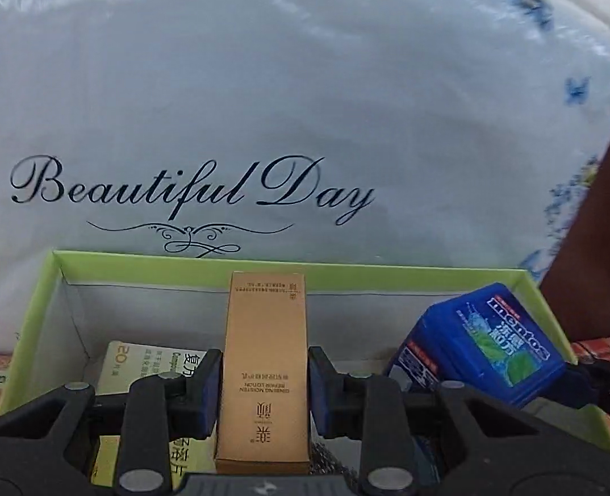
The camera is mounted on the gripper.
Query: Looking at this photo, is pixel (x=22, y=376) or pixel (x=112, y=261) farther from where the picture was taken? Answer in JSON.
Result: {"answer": "pixel (x=112, y=261)"}
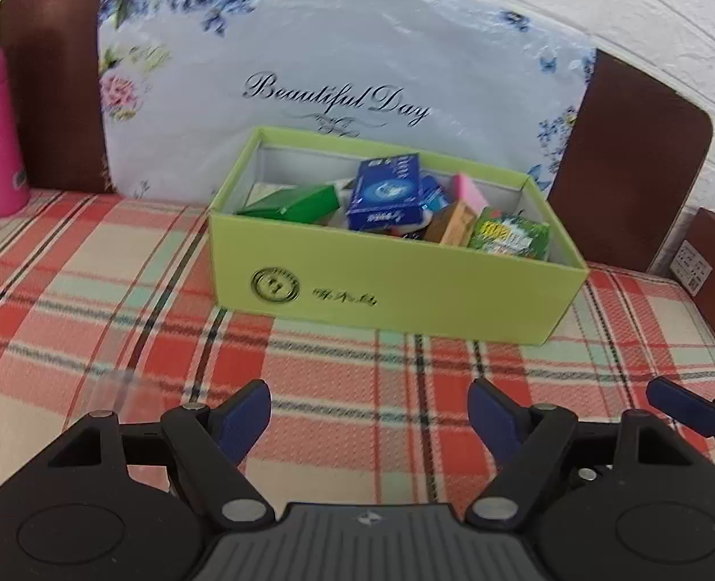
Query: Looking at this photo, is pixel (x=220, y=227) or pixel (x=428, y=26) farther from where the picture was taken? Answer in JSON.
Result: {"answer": "pixel (x=428, y=26)"}
